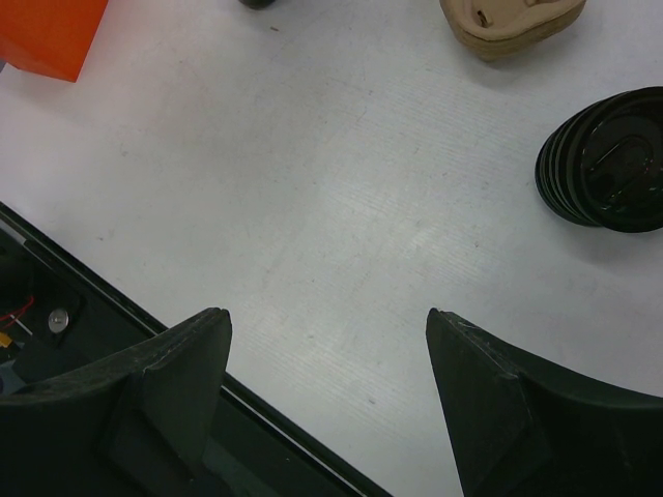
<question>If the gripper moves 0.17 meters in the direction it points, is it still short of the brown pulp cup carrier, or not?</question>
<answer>yes</answer>
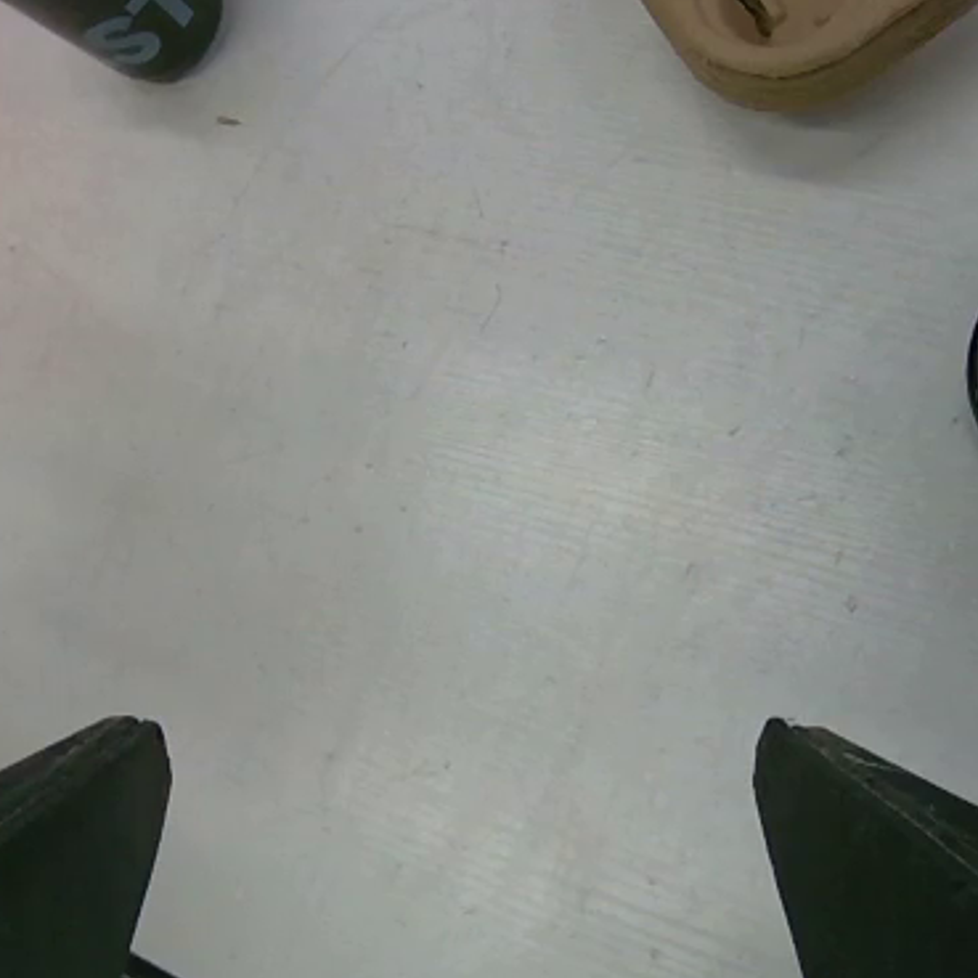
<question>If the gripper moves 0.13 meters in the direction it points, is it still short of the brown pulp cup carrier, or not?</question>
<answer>yes</answer>
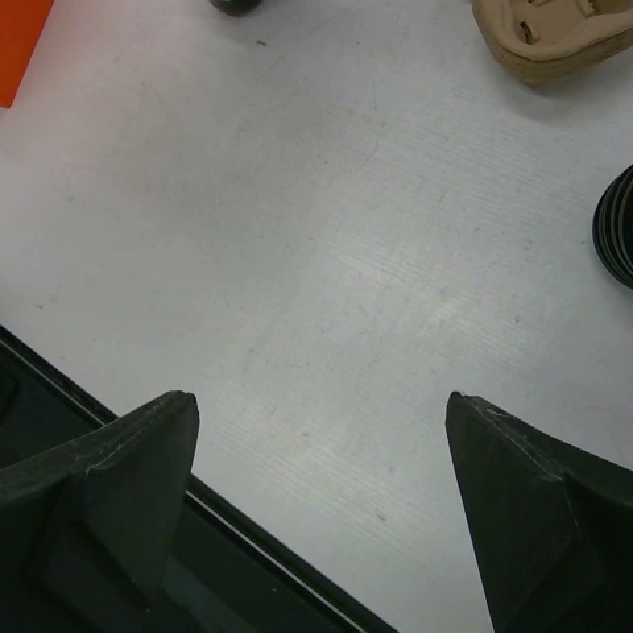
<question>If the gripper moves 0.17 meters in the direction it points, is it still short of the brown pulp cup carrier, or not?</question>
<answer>yes</answer>
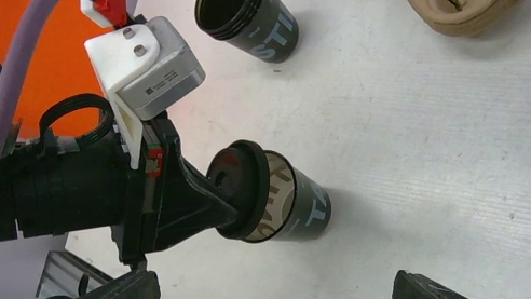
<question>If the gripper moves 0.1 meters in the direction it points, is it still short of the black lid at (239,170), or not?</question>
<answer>yes</answer>
